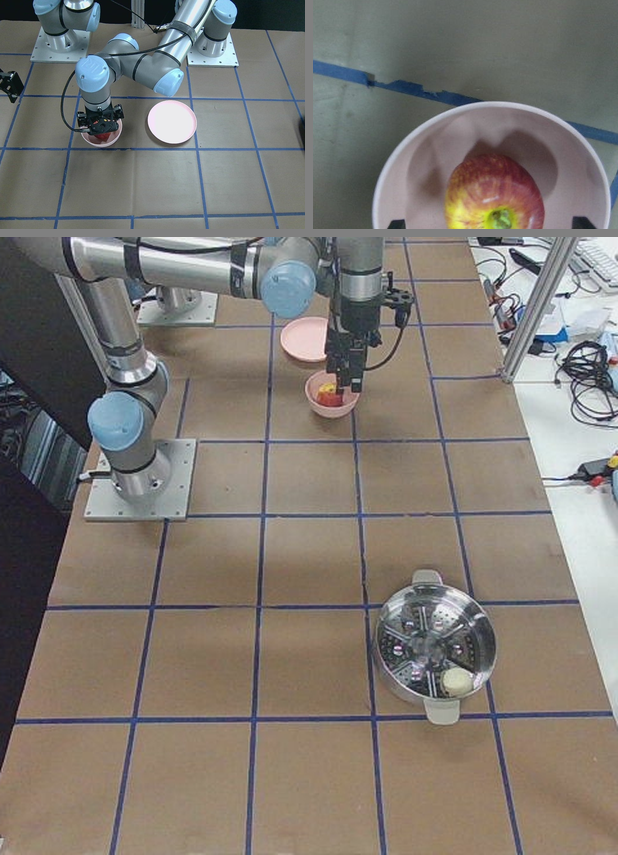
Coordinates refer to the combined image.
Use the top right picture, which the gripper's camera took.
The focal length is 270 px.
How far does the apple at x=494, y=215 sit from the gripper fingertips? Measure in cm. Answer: 1.5
